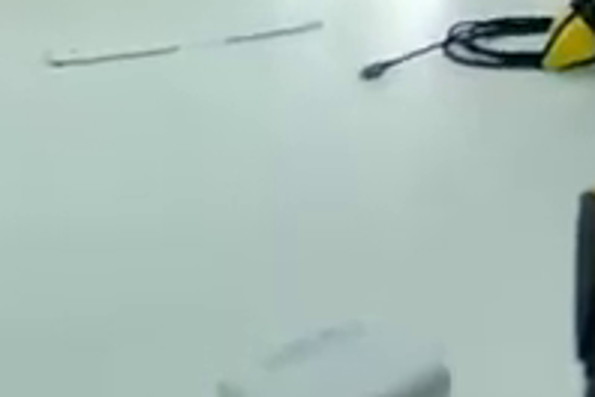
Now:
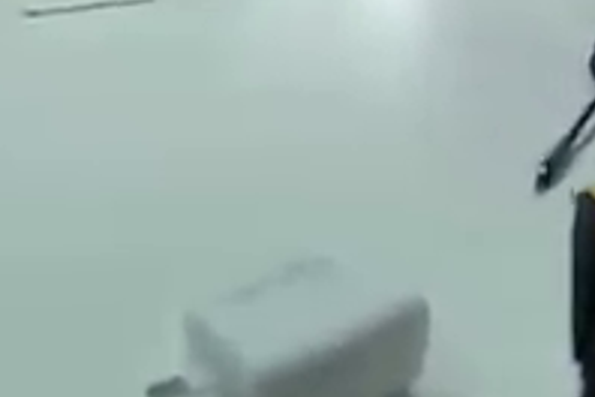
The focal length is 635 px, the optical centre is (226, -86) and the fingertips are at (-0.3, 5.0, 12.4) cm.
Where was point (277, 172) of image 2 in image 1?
[302, 230]
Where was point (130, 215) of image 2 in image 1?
[156, 272]
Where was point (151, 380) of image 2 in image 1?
out of view
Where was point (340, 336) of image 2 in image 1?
out of view
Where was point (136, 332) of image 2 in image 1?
[164, 392]
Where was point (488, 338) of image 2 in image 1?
[504, 396]
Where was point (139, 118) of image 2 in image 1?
[163, 172]
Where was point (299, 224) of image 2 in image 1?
[323, 282]
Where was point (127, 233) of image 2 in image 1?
[153, 291]
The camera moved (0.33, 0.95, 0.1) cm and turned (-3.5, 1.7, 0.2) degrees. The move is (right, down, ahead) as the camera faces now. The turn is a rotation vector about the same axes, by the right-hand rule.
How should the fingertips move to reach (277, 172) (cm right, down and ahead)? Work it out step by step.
In image 1: (302, 230)
Lens distortion: too large to triangulate
Depth: about 25.3 cm
Right of the camera: about 2.2 cm
Down from the camera: about 10.9 cm
Offset = (right, down, depth) - fingertips = (2.2, 10.9, 25.3) - (-0.3, 5.0, 12.4) = (2.5, 5.9, 12.9) cm
Is that point where the fingertips would close? no
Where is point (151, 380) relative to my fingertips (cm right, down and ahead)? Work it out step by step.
In image 1: out of view, so can't triangulate
Depth: about 13.2 cm
Right of the camera: about -2.0 cm
Down from the camera: about 12.1 cm
Offset = (right, down, depth) - fingertips = (-2.0, 12.1, 13.2) - (-0.3, 5.0, 12.4) = (-1.7, 7.1, 0.8) cm
Is that point where the fingertips would close? no
